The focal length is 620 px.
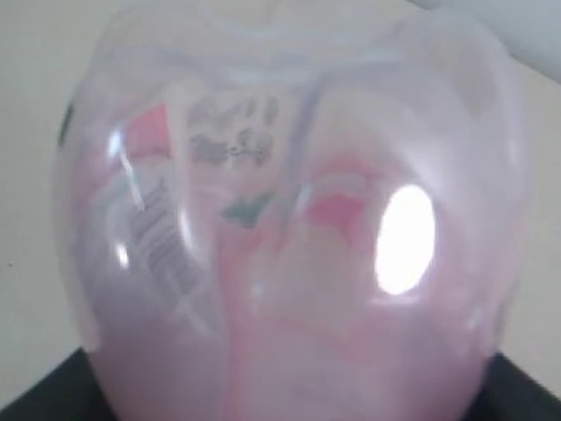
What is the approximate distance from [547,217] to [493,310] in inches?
3.49

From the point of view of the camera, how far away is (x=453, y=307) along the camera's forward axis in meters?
0.402

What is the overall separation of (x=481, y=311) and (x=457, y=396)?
34.0 cm

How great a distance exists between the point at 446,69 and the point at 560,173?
0.381 ft

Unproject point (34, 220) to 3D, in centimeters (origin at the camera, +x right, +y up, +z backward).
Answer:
(-17.5, -0.6, -45.0)

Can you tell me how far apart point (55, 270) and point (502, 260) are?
0.310 m

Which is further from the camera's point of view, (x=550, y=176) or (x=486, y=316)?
(x=550, y=176)

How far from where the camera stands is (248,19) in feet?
1.658

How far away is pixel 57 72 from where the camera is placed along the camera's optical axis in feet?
1.590

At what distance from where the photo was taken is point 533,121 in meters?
0.485

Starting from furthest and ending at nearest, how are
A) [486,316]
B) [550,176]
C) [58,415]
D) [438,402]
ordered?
[550,176], [486,316], [438,402], [58,415]

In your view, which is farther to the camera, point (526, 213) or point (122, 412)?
point (526, 213)

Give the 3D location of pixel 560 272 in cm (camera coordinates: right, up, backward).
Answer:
(19.9, -4.3, -45.0)

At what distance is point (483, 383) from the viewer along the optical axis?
0.089 meters

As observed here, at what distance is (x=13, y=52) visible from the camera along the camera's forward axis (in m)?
0.489

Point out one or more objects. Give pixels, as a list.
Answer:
- barcode [153, 232]

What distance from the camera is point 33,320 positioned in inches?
16.90

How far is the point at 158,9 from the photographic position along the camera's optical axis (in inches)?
19.52
